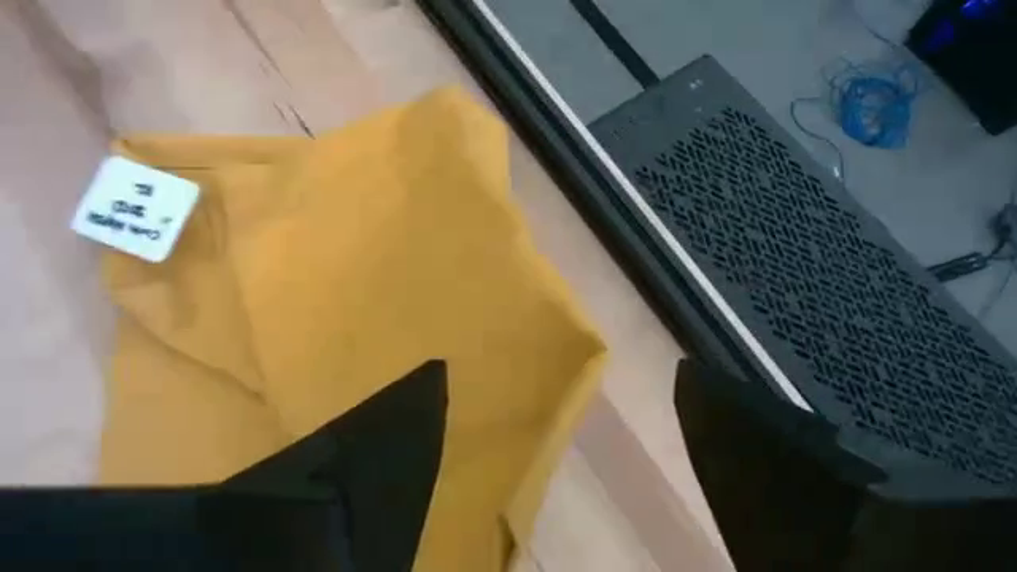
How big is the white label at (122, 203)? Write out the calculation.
Real size ≈ 4.3 cm
Edges: (87, 189), (181, 226)
Size in the image = sqrt((181 - 87)^2 + (226 - 189)^2) = 101 px
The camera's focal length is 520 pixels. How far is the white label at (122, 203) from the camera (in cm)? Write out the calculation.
Depth = focal length * real size / size in the image = 520 * 4.3 / 101 = 22.1 cm
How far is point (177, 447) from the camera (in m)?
0.196
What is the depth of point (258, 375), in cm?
21.0
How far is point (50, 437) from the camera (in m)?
0.190
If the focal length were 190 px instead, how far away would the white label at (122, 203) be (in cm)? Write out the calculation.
Depth = focal length * real size / size in the image = 190 * 4.3 / 101 = 8.1 cm
